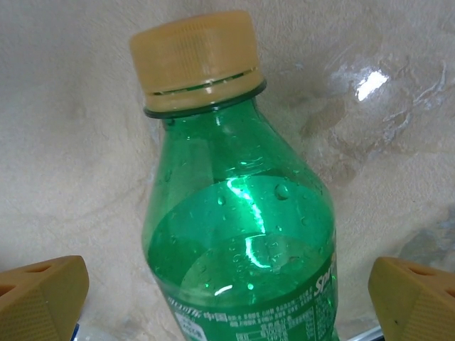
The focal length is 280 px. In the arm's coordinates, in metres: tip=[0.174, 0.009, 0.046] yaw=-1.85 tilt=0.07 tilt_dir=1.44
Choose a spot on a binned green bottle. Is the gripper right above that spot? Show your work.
Binned green bottle: at (257, 241)
Going straight down, the gripper lands at: (234, 205)
Offset right in the image: about 0.008 m
Offset up in the image: about 0.022 m (as if seen from straight overhead; perspective puts the point's pixel below the landing spot)
Image right, in the arm's axes = (cos(yaw), sin(yaw)) = (cos(-1.85), sin(-1.85)) = (-0.276, -0.961)
Image up, in the arm's axes = (-sin(yaw), cos(yaw)) = (0.961, -0.276)
Move = offset right * image right + offset up * image up = 0.008 * (-0.276, -0.961) + 0.022 * (0.961, -0.276) = (0.019, -0.014) m
Goal = tip + move = (0.174, 0.009) + (0.019, -0.014) = (0.193, -0.005) m
Length of the move = sqrt(0.019^2 + (-0.014)^2) = 0.024 m
Lined up (within 0.02 m)? 0.024 >= 0.02, so no
